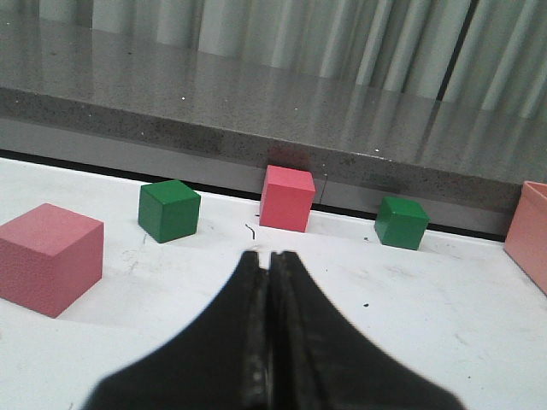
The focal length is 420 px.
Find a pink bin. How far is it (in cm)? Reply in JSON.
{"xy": [526, 237], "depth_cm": 55.0}
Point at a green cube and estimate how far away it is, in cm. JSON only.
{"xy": [167, 204], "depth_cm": 43.5}
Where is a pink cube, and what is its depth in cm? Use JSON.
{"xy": [49, 245], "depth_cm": 31.7}
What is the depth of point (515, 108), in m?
1.205
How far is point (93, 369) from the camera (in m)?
0.297
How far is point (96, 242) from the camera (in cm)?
35.7
